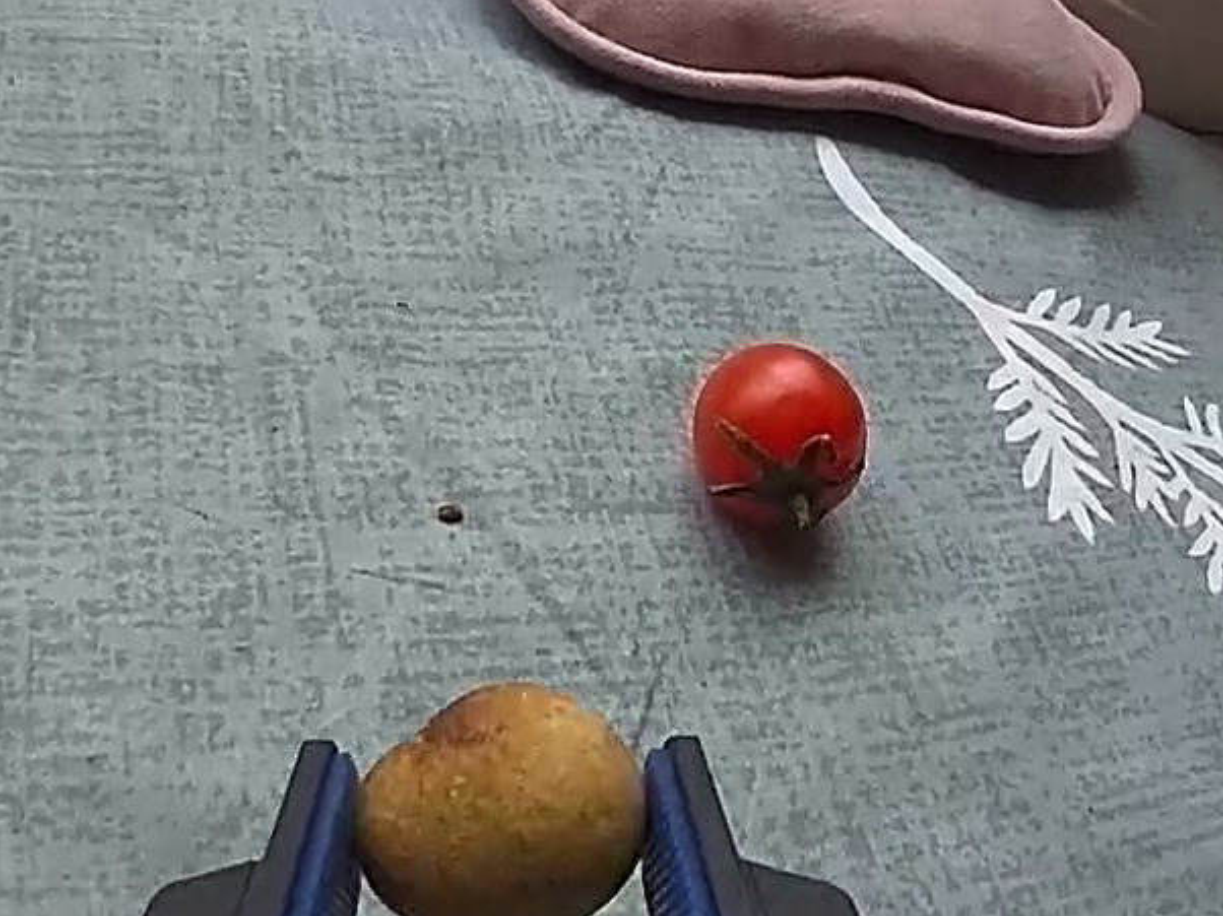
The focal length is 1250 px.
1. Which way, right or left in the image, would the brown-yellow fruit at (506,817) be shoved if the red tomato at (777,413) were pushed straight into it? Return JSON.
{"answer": "left"}
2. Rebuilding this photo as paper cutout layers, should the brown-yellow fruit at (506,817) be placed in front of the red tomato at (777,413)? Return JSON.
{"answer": "yes"}
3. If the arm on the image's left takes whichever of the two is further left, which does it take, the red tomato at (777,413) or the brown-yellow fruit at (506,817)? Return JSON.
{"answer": "the brown-yellow fruit"}
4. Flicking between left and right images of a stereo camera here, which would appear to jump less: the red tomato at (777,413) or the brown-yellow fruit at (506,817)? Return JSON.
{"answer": "the red tomato"}
